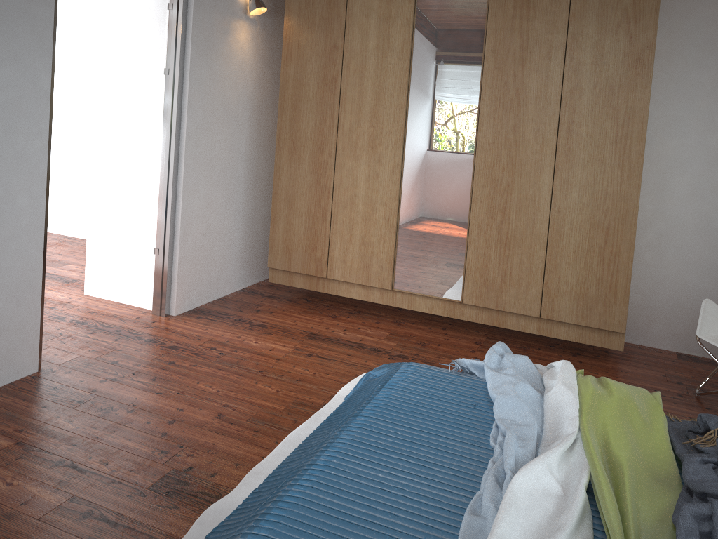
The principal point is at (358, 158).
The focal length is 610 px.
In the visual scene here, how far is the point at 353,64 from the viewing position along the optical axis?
3.80 meters

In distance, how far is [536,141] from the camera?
3.39 m

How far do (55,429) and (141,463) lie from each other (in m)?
0.43

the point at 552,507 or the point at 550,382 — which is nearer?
the point at 552,507

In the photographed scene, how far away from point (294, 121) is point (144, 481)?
7.74 ft

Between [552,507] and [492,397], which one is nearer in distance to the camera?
[552,507]

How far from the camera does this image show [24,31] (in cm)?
255

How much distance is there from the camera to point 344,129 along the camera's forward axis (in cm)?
383

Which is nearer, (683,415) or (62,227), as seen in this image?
(683,415)

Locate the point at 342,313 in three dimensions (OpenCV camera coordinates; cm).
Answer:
(-11, 100, 394)

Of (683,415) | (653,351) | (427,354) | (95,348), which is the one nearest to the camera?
(683,415)

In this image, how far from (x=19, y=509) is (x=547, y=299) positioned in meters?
2.60

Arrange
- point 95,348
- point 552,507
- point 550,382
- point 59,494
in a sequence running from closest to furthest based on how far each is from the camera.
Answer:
point 552,507 → point 59,494 → point 550,382 → point 95,348

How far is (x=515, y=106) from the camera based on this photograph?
343cm

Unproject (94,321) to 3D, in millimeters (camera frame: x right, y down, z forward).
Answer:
(-1494, 922, 3454)

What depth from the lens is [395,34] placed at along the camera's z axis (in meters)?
3.69

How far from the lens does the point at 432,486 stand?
1.61 metres

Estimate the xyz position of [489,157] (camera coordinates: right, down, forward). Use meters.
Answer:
(0.75, 0.00, 3.49)

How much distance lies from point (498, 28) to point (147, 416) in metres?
2.61

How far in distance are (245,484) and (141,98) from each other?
7.88 feet

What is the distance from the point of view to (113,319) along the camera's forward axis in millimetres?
3511

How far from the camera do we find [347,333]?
3.57m

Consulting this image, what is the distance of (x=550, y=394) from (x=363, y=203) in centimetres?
192
